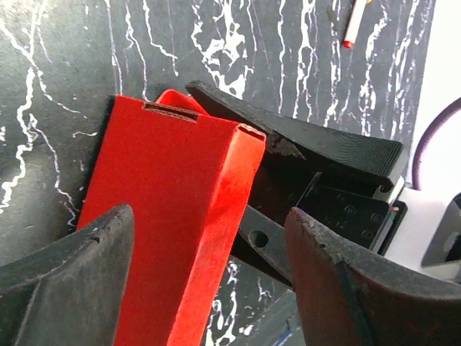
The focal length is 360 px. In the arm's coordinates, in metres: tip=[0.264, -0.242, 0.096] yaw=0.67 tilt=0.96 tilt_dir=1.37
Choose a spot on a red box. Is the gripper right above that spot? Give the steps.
Red box: pixel (179, 160)
Where the gripper would land: (101, 164)
Offset right in the image ≈ 0.005 m
Offset up in the image ≈ 0.015 m
Image right, in the arm's axes = (cos(yaw), sin(yaw)) = (cos(0.67), sin(0.67)) = (0.784, 0.621)
Image up, in the arm's axes = (-sin(yaw), cos(yaw)) = (-0.621, 0.784)
Move = offset right * image right + offset up * image up = 0.005 * (0.784, 0.621) + 0.015 * (-0.621, 0.784) = (-0.005, 0.015) m
Target = tip + move = (0.264, -0.242) + (-0.005, 0.015) = (0.259, -0.227) m
Length of the move = sqrt((-0.005)^2 + 0.015^2) = 0.016 m
Lined up (within 0.02 m)? 0.016 < 0.02, so yes
